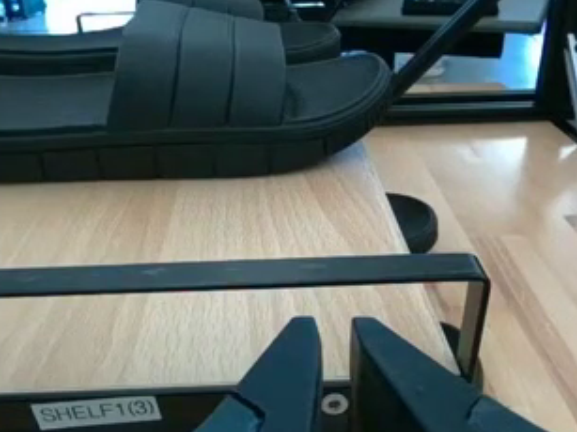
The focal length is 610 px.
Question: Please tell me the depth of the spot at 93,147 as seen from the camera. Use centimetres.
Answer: 27.1

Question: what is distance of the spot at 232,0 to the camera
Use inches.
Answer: 15.5

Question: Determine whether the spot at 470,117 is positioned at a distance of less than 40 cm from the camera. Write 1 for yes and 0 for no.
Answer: 0

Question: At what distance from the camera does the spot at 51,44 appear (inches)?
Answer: 16.1

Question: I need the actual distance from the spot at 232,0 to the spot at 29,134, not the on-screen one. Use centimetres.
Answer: 18.1

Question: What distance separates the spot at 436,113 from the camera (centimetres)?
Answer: 75.9

